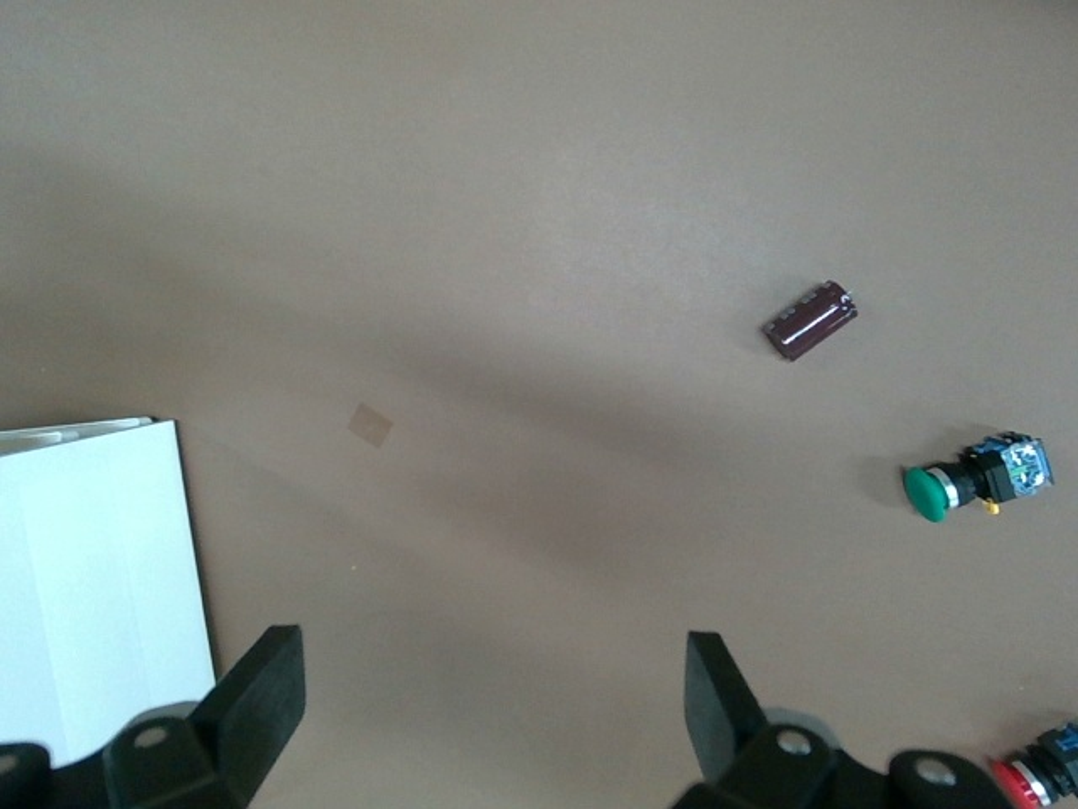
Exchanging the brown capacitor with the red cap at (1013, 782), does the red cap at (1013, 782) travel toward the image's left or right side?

left

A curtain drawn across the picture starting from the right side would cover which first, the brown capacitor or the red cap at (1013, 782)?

the red cap

